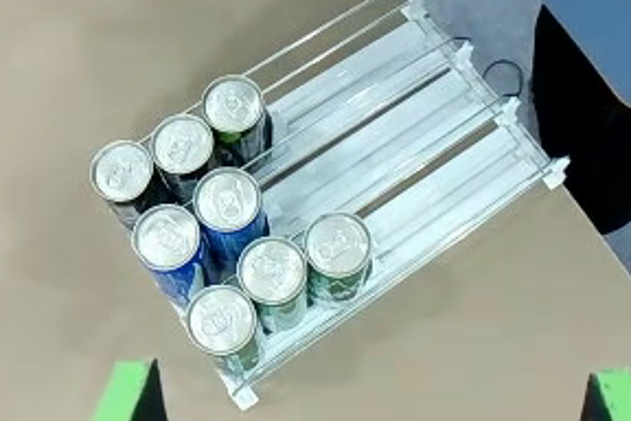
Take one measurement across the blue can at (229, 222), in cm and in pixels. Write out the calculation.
Physical size: about 4.6 cm
Edges: (204, 228), (264, 214)
Size in pixels = sqrt((264 - 204)^2 + (228 - 214)^2) = 62 px
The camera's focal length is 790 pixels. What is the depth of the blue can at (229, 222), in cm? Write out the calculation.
Distance from the camera = focal length * physical size / size in pixels = 790 * 4.6 / 62 = 58.6 cm
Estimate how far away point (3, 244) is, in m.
0.711
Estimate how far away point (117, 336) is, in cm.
68.6
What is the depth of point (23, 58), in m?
0.784
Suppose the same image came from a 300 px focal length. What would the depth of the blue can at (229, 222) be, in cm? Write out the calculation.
Distance from the camera = focal length * physical size / size in pixels = 300 * 4.6 / 62 = 22.3 cm
